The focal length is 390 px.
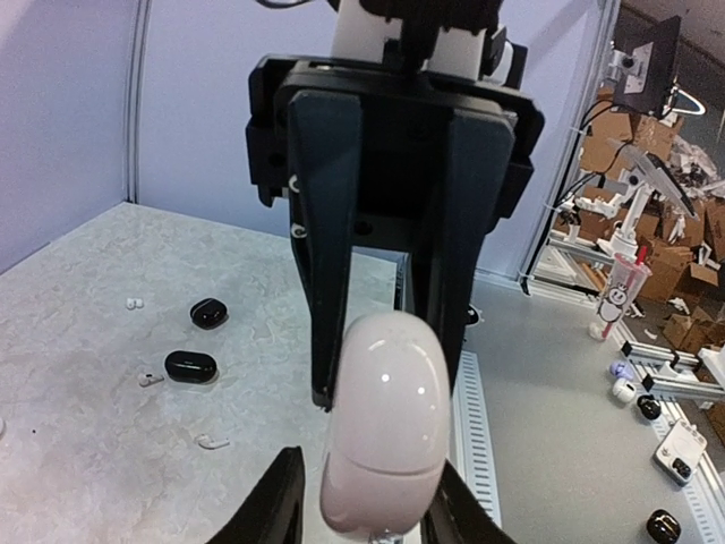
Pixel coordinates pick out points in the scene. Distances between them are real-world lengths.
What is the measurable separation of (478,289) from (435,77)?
73.7cm

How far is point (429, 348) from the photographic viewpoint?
6.7 cm

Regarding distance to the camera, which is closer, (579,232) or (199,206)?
(199,206)

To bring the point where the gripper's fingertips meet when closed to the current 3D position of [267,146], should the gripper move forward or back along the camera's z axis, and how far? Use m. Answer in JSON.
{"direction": "forward", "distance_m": 0.037}

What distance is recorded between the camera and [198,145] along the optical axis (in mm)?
838

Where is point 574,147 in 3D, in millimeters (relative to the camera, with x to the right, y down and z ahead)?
(463, -255, 715)

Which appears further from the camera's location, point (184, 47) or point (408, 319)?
point (184, 47)

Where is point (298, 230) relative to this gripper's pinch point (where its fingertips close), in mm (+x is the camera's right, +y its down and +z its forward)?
(-22, -65, 42)

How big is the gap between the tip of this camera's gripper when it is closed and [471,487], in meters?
0.363

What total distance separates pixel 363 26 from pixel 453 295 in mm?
87

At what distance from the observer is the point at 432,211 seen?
12.5 centimetres

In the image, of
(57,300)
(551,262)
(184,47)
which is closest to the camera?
(57,300)

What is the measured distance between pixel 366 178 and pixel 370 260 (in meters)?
0.688

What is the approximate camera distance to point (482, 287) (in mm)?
815

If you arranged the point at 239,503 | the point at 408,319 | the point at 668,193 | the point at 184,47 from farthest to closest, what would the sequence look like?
1. the point at 184,47
2. the point at 668,193
3. the point at 239,503
4. the point at 408,319

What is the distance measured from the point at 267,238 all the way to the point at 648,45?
92.3cm

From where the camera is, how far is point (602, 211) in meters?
1.150

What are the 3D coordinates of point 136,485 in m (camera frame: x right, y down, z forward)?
(-0.219, 0.215, 0.292)

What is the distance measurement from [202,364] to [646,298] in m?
4.160

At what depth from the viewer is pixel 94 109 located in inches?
26.55

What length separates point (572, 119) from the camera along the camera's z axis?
2.286 feet

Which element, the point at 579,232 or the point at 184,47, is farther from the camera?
the point at 579,232

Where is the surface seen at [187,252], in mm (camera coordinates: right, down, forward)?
(-335, -28, 701)

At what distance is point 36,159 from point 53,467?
586mm

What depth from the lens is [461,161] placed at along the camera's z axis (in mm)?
96

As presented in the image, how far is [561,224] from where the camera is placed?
121.6 cm

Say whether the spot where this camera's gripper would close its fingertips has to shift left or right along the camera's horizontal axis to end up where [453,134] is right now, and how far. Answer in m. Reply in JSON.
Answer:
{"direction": "right", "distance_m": 0.025}
